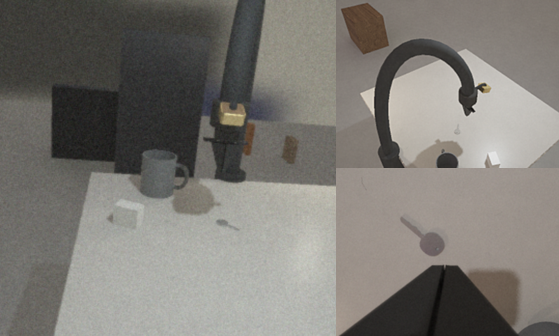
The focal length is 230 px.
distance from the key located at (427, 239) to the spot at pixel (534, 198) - 12.6 cm
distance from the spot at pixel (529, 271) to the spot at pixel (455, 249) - 9.5 cm
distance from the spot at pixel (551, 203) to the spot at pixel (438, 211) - 12.4 cm
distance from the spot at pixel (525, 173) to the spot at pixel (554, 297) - 15.7 cm
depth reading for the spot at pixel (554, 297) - 28.3 cm
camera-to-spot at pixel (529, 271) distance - 27.2 cm
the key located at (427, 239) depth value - 26.2 cm
